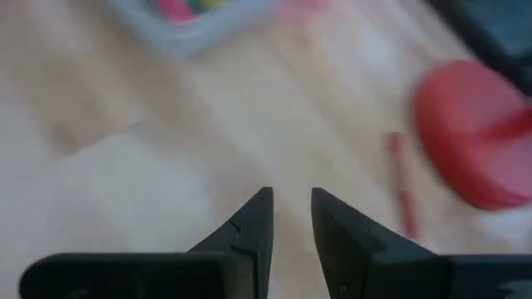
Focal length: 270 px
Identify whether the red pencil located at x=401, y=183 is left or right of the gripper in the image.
right
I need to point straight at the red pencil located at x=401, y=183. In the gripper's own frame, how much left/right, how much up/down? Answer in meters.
0.095 meters right / 0.041 meters down
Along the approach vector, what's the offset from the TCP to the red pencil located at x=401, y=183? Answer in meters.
about 0.093 meters
